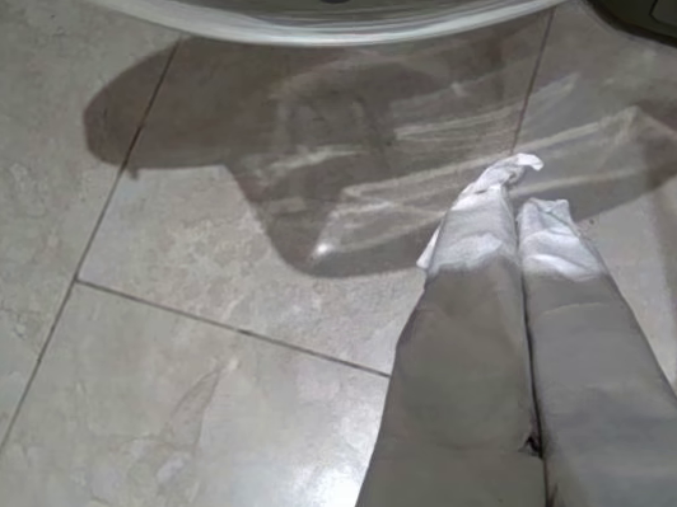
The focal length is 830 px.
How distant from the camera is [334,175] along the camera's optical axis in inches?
30.86

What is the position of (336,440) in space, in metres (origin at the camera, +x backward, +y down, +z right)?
(-0.717, 0.161, 0.000)

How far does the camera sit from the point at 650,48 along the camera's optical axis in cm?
79.0

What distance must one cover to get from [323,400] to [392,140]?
252mm

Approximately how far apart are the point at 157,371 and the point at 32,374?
4.29 inches

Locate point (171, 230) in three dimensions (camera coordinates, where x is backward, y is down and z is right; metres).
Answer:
(-0.784, -0.021, -0.151)

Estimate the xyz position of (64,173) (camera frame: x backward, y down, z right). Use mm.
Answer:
(-808, -75, -253)

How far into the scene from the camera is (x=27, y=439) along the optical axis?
74.3cm

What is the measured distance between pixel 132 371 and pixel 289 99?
291mm

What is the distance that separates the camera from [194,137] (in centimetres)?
80.7

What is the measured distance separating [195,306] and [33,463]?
187mm

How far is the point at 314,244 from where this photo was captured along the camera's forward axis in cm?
76.7

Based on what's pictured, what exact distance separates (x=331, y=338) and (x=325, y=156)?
0.571ft

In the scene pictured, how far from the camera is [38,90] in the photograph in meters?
0.834

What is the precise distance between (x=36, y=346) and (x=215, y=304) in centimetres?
16.0

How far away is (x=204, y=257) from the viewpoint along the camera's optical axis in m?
0.774

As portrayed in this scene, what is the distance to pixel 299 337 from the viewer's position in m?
0.745

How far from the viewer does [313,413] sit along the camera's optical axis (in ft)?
2.378
